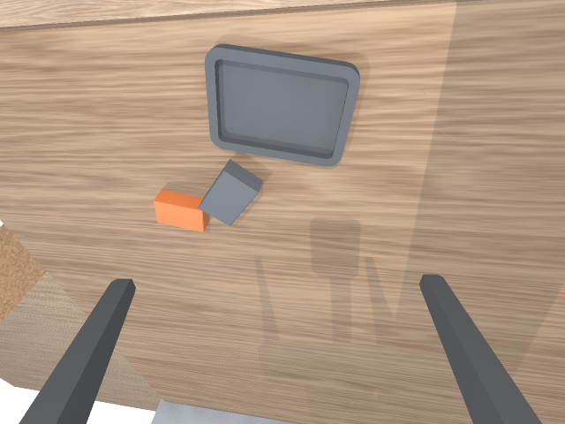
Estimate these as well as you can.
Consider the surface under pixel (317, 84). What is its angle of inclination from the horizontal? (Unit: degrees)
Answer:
0
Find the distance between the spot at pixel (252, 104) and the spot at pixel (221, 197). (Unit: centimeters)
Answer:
9.6
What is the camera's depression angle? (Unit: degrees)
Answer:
48
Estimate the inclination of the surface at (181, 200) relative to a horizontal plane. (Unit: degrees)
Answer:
90
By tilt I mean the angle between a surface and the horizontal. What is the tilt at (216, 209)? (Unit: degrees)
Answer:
0
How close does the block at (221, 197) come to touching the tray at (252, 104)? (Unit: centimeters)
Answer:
1.6
